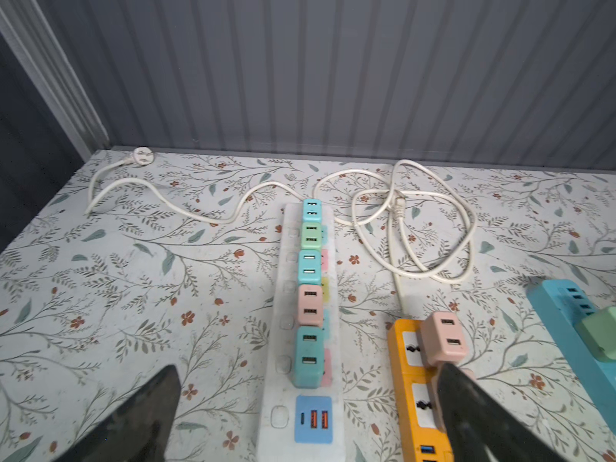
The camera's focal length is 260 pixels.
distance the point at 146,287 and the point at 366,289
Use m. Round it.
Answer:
0.30 meters.
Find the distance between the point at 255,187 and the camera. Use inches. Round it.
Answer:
18 inches.
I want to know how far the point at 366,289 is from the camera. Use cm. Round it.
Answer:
36 centimeters.
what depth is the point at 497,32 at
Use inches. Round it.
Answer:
17 inches.
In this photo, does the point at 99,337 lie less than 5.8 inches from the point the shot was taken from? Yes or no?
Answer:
No.
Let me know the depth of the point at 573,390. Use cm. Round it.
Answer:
29 centimeters.
